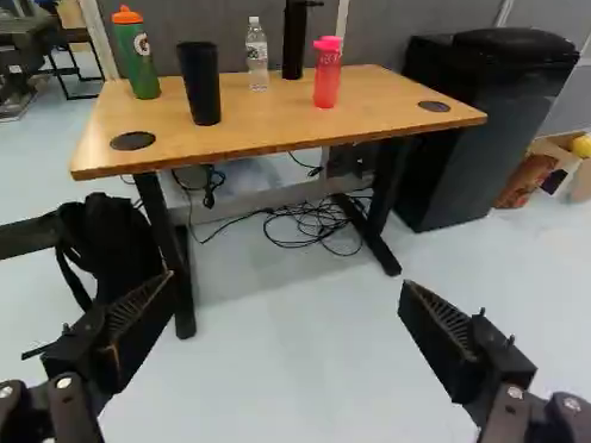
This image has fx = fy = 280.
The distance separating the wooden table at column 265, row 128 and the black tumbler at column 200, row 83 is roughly 18.8cm.
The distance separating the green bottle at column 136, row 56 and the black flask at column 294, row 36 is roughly 51.3cm.
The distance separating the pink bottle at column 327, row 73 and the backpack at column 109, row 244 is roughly 88.8cm.
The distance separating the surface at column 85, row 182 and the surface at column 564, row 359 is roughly 250.7cm.
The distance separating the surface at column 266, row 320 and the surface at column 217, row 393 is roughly 28.1cm.
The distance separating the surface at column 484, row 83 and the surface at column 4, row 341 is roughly 193.1cm.
